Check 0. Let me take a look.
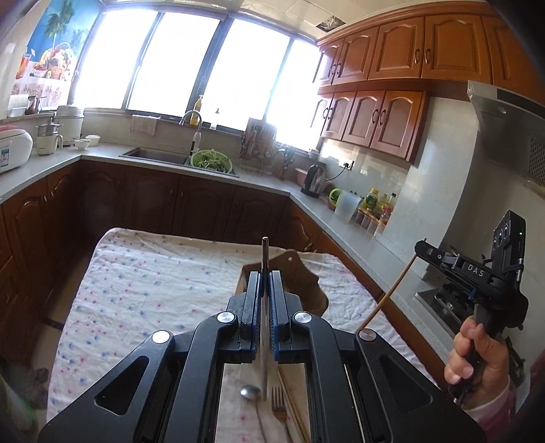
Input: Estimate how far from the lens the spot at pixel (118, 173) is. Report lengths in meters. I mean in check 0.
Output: 1.03 m
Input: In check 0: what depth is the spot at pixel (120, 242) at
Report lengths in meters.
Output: 0.47 m
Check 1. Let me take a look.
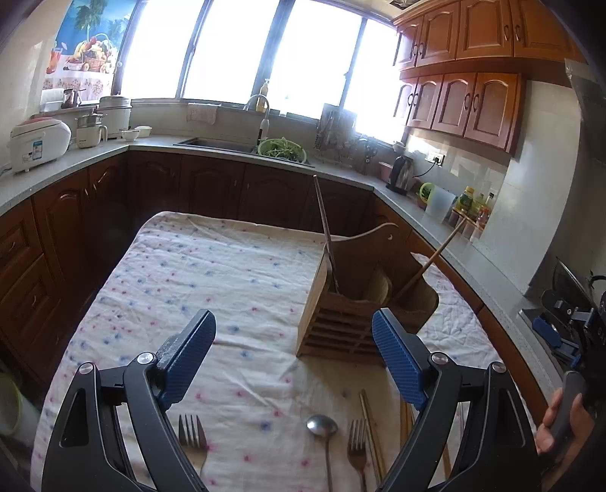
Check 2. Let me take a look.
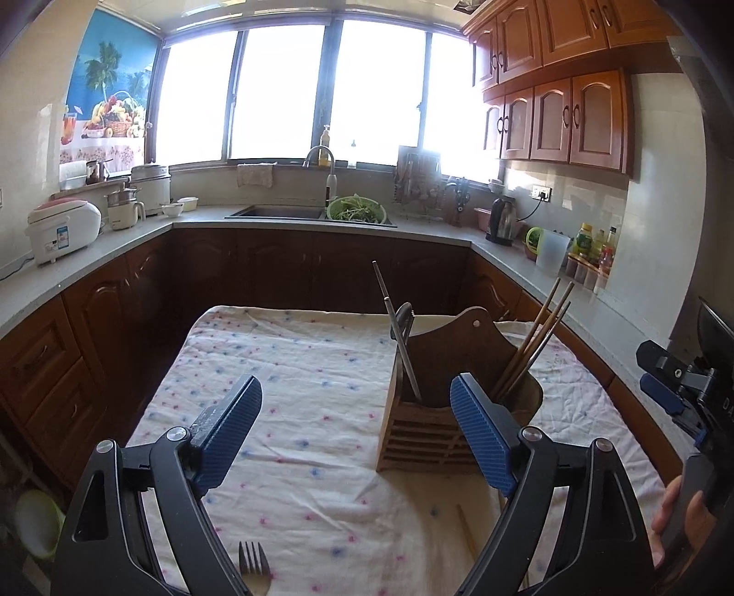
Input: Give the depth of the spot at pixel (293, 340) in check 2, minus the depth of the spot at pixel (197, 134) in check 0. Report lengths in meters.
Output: -0.96 m
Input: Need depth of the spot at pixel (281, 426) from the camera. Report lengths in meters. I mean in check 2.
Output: 0.32 m
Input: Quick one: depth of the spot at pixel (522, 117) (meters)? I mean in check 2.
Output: 1.06 m
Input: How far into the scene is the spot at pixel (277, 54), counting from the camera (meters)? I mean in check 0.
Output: 1.56 m
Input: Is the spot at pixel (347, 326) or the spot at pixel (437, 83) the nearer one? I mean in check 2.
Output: the spot at pixel (347, 326)
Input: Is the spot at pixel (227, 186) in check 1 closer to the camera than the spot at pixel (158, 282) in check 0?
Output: no
